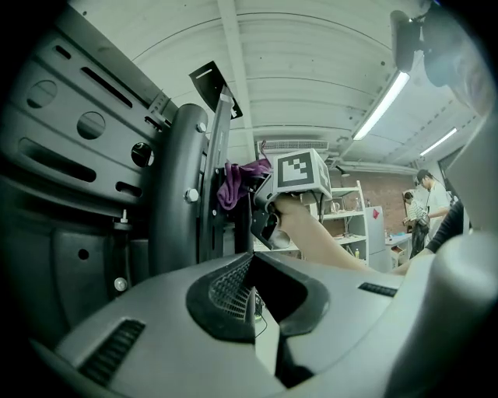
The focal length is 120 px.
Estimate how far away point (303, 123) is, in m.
1.66
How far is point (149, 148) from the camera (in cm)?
11.2
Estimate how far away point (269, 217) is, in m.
0.19
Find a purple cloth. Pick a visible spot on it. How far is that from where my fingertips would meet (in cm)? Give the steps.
Where the fingertips would meet: at (259, 250), depth ≈ 11.0 cm
Purple cloth: at (232, 190), depth ≈ 24.7 cm
Ahead = object depth − fingertip depth = 24.7 − 11.0 = 13.7 cm
Right of the fingertips ≈ -4.8 cm
Down from the fingertips ≈ -6.7 cm
Straight-line distance = √(ahead² + right² + down²) = √(13.7² + (-4.8)² + (-6.7)²) = 16.0 cm
